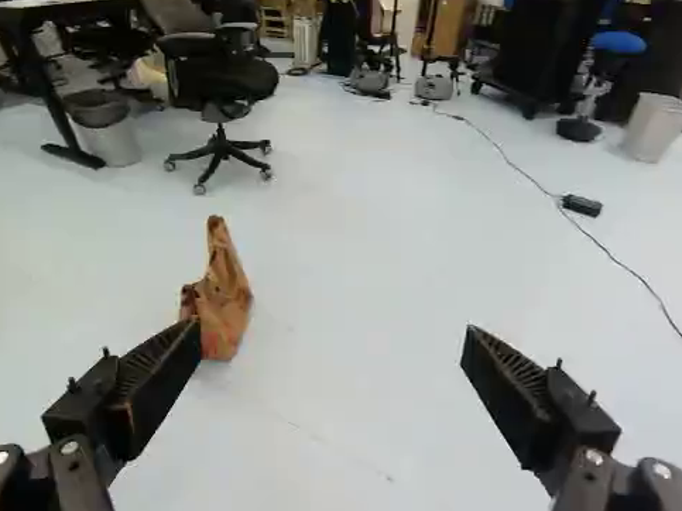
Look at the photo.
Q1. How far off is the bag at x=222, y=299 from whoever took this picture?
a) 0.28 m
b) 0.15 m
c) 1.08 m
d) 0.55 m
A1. c)

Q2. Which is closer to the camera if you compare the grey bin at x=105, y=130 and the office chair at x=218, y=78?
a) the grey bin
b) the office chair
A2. b)

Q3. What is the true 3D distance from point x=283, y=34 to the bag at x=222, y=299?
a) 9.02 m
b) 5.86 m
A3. b)

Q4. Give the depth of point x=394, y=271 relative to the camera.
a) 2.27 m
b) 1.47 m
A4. b)

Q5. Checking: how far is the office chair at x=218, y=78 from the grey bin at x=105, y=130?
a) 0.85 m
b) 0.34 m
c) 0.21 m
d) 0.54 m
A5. a)

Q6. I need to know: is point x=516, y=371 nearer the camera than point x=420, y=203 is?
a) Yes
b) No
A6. a)

